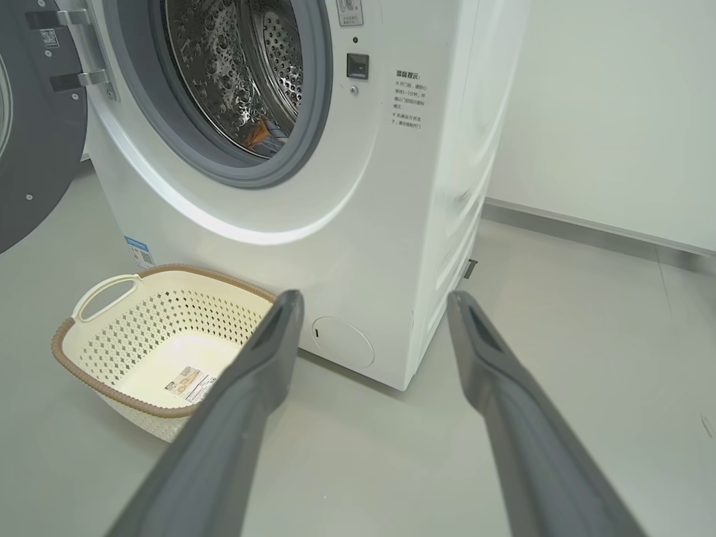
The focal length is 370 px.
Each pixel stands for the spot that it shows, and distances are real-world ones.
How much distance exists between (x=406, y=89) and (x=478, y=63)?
0.306ft

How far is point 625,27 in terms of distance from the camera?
2.131 ft

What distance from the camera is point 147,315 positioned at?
58.1 centimetres

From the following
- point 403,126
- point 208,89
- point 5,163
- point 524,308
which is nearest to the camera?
point 403,126

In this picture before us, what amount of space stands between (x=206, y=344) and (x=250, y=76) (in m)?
0.45

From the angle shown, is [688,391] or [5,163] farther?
[688,391]

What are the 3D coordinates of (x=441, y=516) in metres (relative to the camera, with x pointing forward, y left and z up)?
(0.431, -0.099, -0.292)

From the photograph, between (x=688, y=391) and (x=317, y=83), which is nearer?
(x=317, y=83)

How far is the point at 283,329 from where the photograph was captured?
8.7 cm

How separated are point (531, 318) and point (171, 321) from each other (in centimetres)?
64.8

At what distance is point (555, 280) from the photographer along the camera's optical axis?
0.79 meters

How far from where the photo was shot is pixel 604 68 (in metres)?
0.70

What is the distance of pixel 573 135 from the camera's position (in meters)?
0.79

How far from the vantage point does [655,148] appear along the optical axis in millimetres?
733

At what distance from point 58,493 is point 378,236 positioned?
493 millimetres

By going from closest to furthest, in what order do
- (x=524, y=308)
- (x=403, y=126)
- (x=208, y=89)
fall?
(x=403, y=126)
(x=208, y=89)
(x=524, y=308)

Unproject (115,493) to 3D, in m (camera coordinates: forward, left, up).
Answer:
(0.438, 0.292, -0.272)

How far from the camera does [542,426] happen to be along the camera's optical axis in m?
0.07

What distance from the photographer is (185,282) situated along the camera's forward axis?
1.934 feet

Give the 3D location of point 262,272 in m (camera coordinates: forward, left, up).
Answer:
(0.521, 0.134, -0.006)

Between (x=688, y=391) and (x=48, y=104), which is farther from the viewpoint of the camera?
(x=688, y=391)

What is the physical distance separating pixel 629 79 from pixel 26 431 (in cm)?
115.9

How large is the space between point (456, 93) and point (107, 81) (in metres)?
0.45
